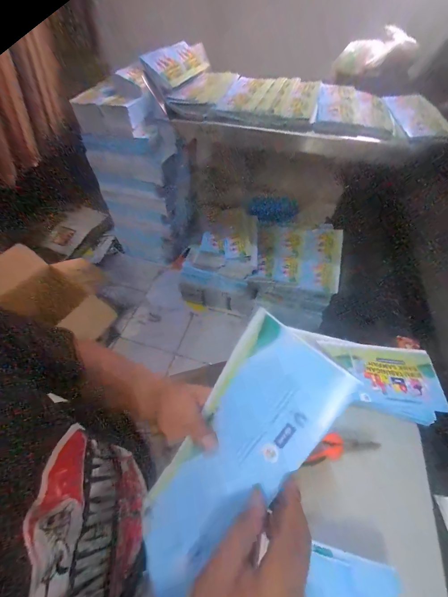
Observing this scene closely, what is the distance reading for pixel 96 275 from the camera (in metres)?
1.37

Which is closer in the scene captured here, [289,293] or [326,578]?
[326,578]

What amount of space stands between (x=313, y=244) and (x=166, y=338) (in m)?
0.91

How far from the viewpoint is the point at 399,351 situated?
1.670ft

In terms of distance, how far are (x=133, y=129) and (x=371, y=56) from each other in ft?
3.05

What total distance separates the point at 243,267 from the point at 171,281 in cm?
41.6

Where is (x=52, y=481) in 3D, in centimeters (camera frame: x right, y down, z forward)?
(-16.8, 18.0, 24.6)

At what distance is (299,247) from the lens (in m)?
1.18

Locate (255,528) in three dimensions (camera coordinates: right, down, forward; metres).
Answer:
(0.026, 0.184, 0.201)

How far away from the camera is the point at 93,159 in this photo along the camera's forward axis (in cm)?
117.2

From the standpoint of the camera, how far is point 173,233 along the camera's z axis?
4.571 feet

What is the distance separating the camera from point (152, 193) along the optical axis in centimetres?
126.3

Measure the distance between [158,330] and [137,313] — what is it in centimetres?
14.4

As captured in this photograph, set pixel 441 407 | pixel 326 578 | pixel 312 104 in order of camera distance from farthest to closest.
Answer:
pixel 312 104 → pixel 441 407 → pixel 326 578

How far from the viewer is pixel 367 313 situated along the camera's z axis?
938 millimetres

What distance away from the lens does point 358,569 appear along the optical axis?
324 mm

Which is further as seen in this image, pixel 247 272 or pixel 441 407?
pixel 247 272

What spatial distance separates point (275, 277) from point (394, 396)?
2.372 ft

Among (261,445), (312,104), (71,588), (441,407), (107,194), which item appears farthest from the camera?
(107,194)

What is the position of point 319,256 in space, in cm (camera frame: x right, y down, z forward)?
(42.7, -18.8, 111.6)

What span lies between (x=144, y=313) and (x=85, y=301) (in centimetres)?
33.6

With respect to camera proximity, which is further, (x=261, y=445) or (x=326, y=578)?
(x=326, y=578)

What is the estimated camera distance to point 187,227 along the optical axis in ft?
4.57
